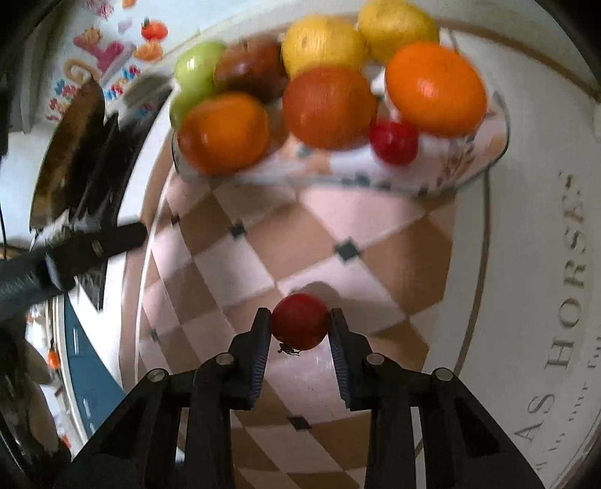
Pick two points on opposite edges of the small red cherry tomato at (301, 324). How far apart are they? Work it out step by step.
Actual span ≈ 3.1 cm
Endpoints: (288, 295), (312, 348)
Span in the image = √((312 − 288)² + (348 − 295)²) = 58 px
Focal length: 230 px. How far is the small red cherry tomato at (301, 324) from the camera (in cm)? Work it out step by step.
Depth = focal length × actual span / span in the image = 230 × 3.1 / 58 = 12.3 cm
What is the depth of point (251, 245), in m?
0.165
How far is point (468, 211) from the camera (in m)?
0.111
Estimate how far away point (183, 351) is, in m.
0.178
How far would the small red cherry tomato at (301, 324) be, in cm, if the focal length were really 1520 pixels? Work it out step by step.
Depth = focal length × actual span / span in the image = 1520 × 3.1 / 58 = 81.2 cm
